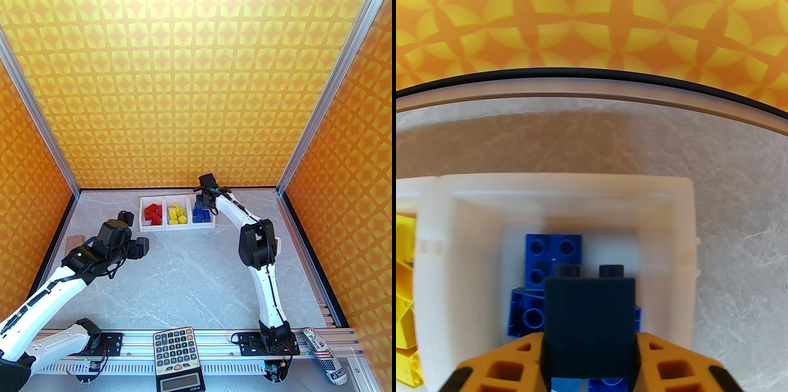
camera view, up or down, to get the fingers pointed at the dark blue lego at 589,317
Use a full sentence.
In image space, the end effector points at the dark blue lego at 589,317 after moving up.

